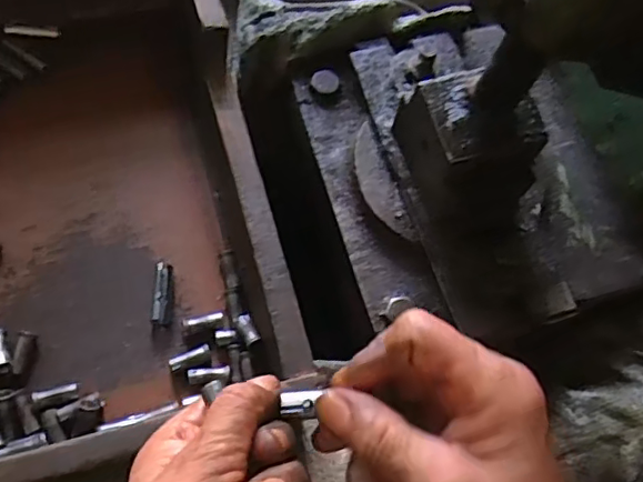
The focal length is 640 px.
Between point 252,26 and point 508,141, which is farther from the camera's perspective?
point 252,26

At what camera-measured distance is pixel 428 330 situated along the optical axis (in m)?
0.248

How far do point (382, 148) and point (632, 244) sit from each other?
0.172 metres

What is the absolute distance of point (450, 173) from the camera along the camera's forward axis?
1.165 ft

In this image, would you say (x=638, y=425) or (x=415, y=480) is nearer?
(x=415, y=480)

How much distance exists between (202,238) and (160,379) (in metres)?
0.096

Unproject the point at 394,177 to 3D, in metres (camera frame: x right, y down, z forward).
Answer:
(0.046, -0.040, 0.406)

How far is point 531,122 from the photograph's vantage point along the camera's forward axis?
0.360 metres

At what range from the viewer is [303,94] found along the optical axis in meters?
0.438

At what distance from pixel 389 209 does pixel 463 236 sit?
1.94 inches

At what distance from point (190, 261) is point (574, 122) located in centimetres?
27.4

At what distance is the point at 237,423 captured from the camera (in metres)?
0.243

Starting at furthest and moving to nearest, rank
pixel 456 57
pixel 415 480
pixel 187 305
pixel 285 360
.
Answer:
pixel 456 57, pixel 187 305, pixel 285 360, pixel 415 480

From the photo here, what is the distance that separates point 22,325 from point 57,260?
0.047m

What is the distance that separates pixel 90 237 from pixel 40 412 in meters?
0.115

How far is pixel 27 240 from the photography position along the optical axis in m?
0.395

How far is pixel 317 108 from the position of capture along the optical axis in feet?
1.430

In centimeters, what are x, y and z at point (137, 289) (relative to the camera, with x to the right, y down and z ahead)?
(-11.8, 3.1, 40.3)

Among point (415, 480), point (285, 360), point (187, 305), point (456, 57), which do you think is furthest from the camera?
point (456, 57)

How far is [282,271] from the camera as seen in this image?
0.365 metres

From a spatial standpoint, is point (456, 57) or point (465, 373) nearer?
point (465, 373)

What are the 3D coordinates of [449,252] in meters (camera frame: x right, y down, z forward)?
(0.074, 0.007, 0.380)

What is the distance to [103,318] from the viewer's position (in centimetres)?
39.2
